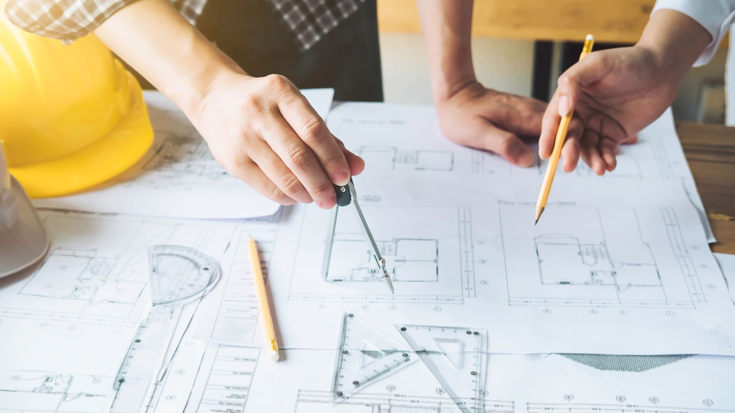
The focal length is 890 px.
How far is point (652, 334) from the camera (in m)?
0.73
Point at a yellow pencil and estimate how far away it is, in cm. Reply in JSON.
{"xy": [558, 145], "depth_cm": 80.4}
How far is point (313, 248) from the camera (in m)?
0.83
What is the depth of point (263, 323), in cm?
75.2
